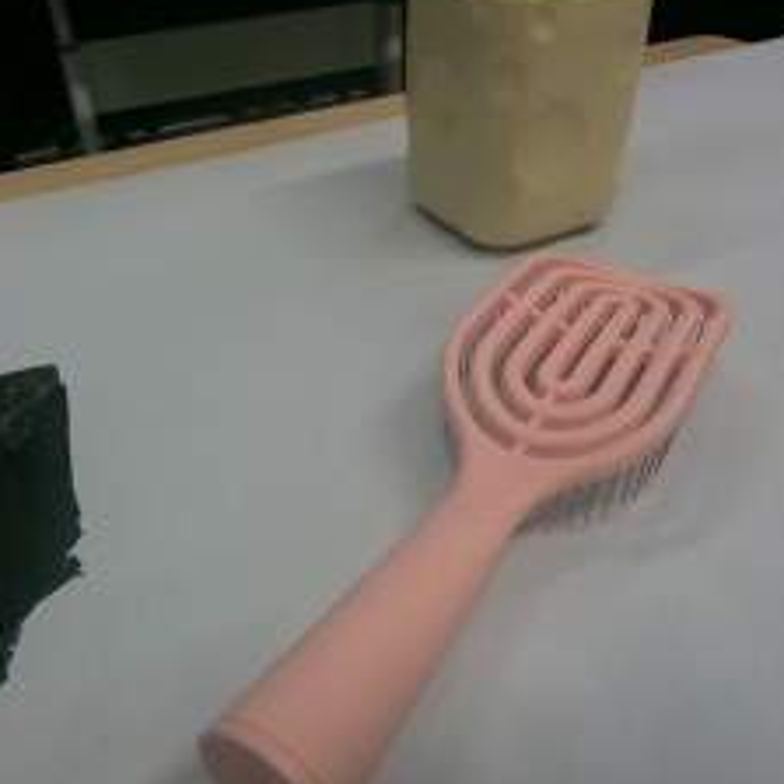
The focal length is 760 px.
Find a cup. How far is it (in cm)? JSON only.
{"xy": [526, 22], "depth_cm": 28.4}
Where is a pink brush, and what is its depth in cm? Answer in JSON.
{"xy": [579, 355], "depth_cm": 23.8}
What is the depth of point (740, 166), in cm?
42.3
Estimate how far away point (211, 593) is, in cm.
20.4
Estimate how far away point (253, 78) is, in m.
1.73
